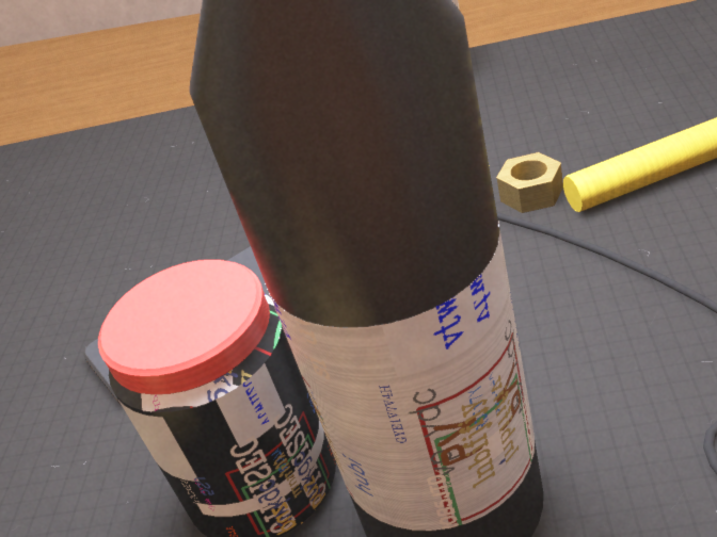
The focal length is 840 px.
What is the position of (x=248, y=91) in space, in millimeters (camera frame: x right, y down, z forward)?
(-30, -49, 233)

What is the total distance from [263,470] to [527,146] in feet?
1.164

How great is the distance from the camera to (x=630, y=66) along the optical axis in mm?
687

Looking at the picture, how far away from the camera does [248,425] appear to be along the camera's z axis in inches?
14.13

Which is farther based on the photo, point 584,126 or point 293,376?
point 584,126

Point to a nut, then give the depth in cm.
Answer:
(530, 191), 55.4 cm

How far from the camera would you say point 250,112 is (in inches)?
9.20

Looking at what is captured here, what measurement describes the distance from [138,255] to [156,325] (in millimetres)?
292

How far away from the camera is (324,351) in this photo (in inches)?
11.42

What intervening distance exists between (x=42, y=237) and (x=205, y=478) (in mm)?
392

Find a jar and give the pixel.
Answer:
[219, 399]

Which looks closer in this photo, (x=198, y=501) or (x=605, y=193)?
(x=198, y=501)

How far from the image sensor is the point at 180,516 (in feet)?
1.421

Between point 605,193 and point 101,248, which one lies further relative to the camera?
point 101,248

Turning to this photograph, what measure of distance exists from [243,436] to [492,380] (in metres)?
0.115

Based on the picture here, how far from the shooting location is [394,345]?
280mm

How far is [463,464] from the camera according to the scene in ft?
1.053

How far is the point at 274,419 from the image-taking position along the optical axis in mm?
368

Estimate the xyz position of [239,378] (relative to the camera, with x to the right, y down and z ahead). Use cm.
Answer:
(-4.9, 4.5, 34.8)
